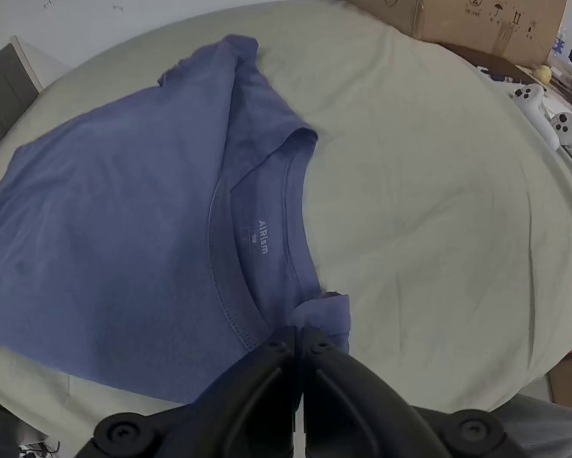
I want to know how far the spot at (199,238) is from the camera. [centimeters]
17.3 cm
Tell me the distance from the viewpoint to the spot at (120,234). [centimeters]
18.6 cm
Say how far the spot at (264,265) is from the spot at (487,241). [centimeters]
17.1 cm
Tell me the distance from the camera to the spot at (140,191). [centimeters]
20.2 cm
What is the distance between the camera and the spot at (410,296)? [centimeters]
14.2 cm
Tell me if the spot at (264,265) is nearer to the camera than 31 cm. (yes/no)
yes
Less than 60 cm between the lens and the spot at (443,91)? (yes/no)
yes
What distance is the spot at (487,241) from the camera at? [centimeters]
15.2 cm
